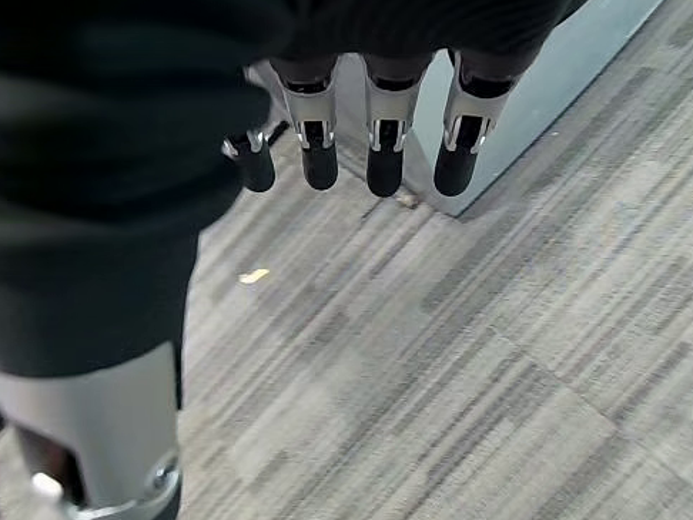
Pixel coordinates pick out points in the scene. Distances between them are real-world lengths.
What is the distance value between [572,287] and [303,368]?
0.451 meters

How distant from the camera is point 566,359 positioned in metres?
0.578

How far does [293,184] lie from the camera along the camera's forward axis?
1.011 m

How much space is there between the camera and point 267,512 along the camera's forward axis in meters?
0.708

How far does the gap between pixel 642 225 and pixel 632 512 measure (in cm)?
35.9

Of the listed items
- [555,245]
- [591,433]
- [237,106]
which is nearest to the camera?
[237,106]

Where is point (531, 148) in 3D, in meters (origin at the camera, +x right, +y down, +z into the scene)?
(0.304, -0.182, 0.753)

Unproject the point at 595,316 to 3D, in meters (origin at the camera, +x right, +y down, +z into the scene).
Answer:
(0.326, 0.075, 0.584)

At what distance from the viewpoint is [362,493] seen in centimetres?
64.3

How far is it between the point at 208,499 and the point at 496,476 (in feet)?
1.667

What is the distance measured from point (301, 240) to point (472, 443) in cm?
51.0

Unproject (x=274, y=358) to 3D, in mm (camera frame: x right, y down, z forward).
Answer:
(-135, 184, 825)

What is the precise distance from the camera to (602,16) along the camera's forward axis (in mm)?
658

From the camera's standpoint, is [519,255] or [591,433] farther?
[519,255]

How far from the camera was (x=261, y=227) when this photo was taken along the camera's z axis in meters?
1.001

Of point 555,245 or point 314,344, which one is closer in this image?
point 555,245

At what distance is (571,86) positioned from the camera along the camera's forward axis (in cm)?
71.6

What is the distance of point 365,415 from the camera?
0.689 m

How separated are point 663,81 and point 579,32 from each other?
176 millimetres

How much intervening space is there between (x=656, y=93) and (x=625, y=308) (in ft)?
1.182

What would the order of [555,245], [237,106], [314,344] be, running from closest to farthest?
[237,106], [555,245], [314,344]

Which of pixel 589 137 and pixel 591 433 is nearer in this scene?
pixel 591 433

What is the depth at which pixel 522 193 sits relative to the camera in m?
0.721
